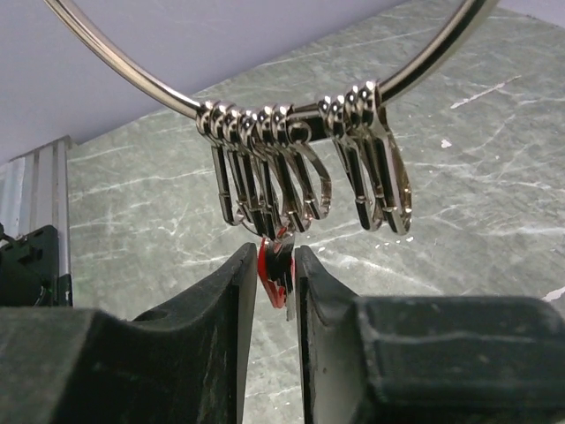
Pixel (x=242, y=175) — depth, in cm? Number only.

10.9

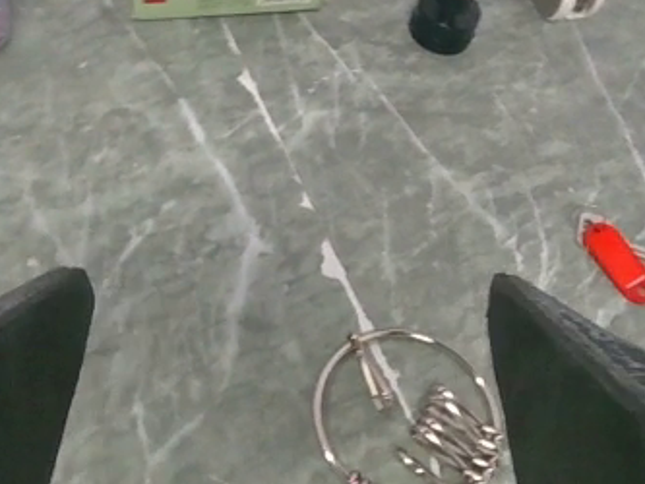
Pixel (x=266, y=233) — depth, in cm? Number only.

37.0

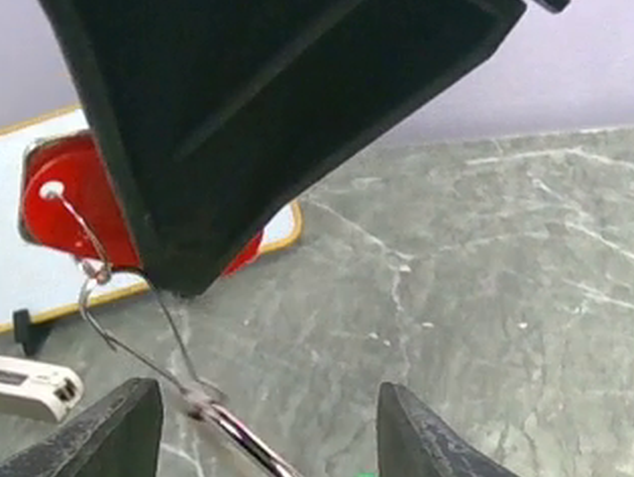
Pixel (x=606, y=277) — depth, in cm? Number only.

54.5

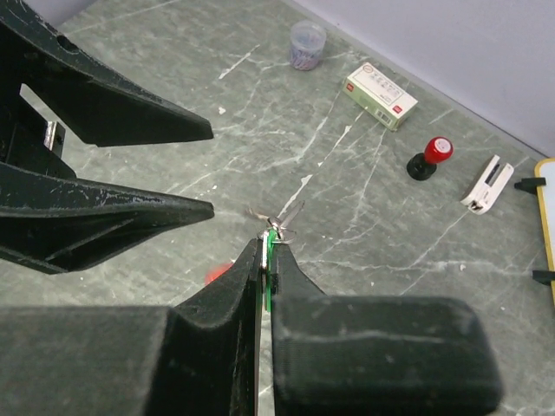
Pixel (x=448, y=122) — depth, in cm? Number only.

58.8

